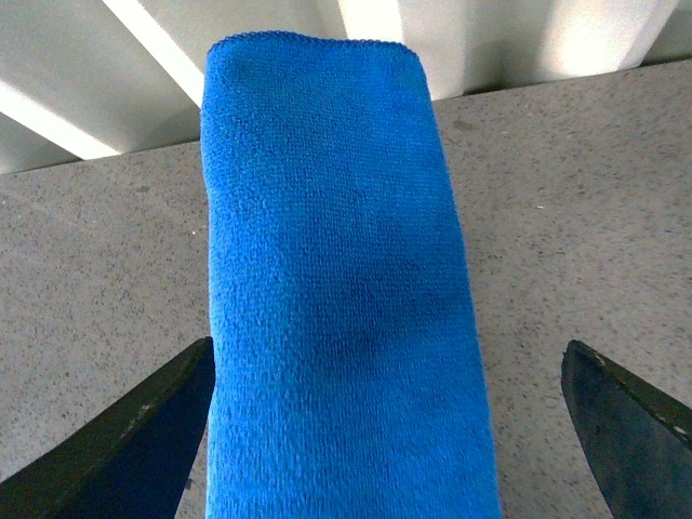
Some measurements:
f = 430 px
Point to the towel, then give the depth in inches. (336, 292), 6.4 in
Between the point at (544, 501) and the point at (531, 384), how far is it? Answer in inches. 2.6
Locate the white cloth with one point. No white cloth visible.
